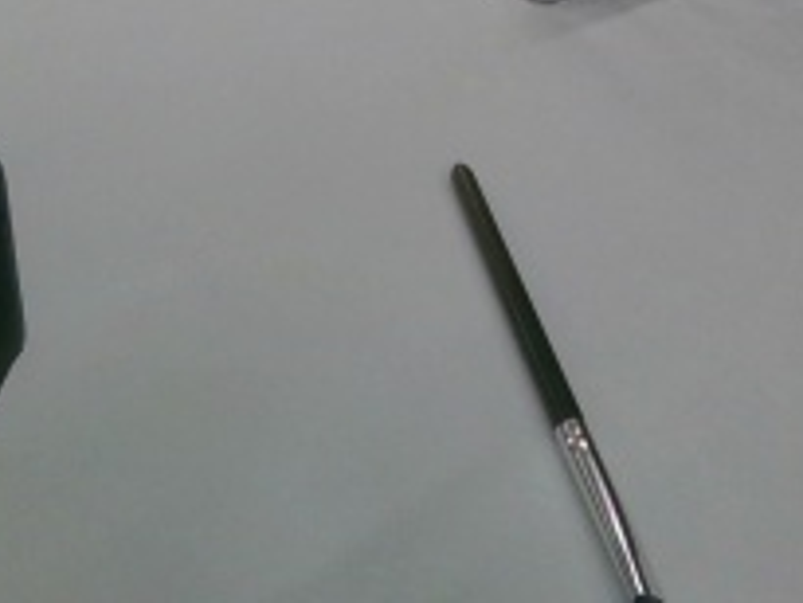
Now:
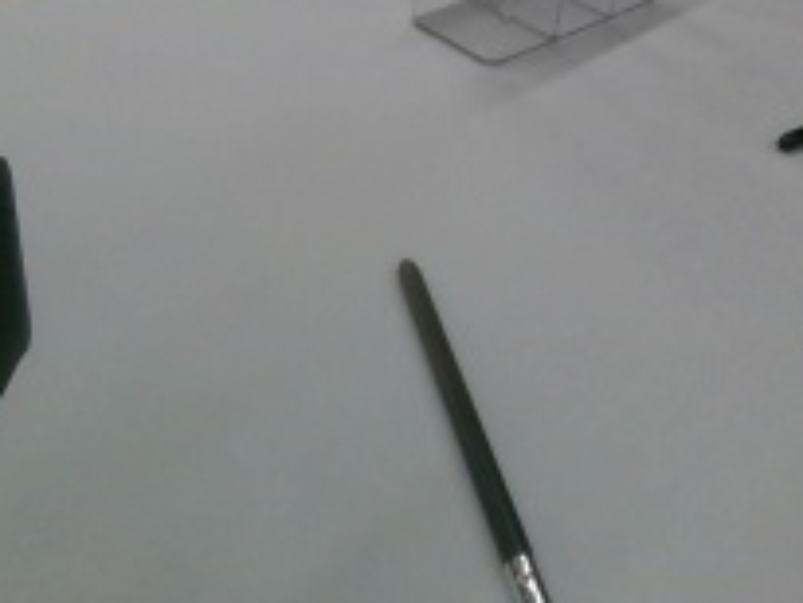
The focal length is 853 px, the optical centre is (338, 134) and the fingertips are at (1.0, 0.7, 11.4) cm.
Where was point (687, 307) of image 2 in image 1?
[735, 227]
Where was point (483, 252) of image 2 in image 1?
[536, 166]
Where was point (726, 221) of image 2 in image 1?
[774, 155]
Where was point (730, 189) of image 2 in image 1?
[778, 129]
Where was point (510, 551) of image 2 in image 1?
[560, 415]
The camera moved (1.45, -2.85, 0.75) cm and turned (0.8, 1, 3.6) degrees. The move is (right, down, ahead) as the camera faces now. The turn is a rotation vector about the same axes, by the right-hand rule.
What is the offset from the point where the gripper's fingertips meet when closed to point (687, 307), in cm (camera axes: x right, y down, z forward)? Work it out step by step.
In image 1: (735, 227)
Lens distortion: small
Without the rotation = (735, 227) rotated by (-0.8, -1, -3.6) degrees = (723, 214)
Disparity in y = 214 − 307 = -93 px
Pixels from centre = 214 − 134 = 80 px
Depth = (focal length × move down − pixels from centre × move ahead) / disparity = (853 × (-2.85) − 80 × 0.75) / (-93) = (-2431.05 − 60) / (-93) = -2491.05 / (-93) = 26.8 cm
Right of the camera = (x − centre x) × depth / focal length = (687 − 338) × 26.8 / 853 = 11.0 cm
Down from the camera = (y − centre y) × depth / focal length = (307 − 134) × 26.8 / 853 = 5.4 cm
From the fingertips = (right, down, depth) − fingertips = (11.0, 5.4, 26.8) − (1.0, 0.7, 11.4) = (10.0, 4.7, 15.4) cm
Between the fingers? no
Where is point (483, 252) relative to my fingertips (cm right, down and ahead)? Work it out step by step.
In image 1: (536, 166)
Lens distortion: small
Without the rotation = (536, 166) rotated by (-0.8, -1, -3.6) degrees = (522, 166)
Disparity in y = 166 − 252 = -86 px
Pixels from centre = 166 − 134 = 32 px
Depth = (focal length × move down − pixels from centre × move ahead) / disparity = (853 × (-2.85) − 32 × 0.75) / (-86) = (-2431.05 − 24) / (-86) = -2455.05 / (-86) = 28.5 cm
Right of the camera = (x − centre x) × depth / focal length = (483 − 338) × 28.5 / 853 = 4.8 cm
Down from the camera = (y − centre y) × depth / focal length = (252 − 134) × 28.5 / 853 = 3.9 cm
From the fingertips = (right, down, depth) − fingertips = (4.8, 3.9, 28.5) − (1.0, 0.7, 11.4) = (3.8, 3.2, 17.1) cm
Between the fingers? no
